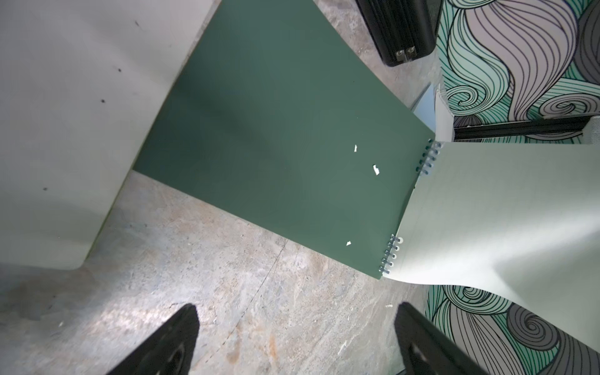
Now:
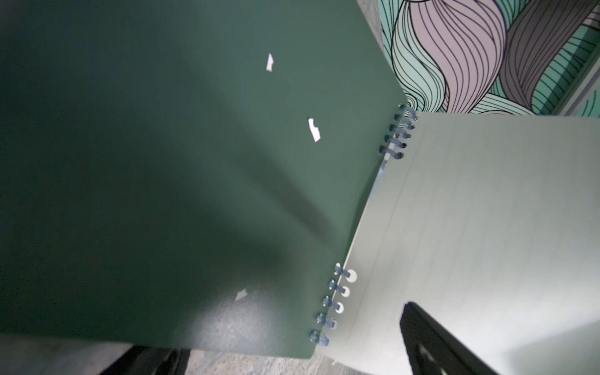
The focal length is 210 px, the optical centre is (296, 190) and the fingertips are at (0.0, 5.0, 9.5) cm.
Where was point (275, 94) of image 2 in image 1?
[350, 160]
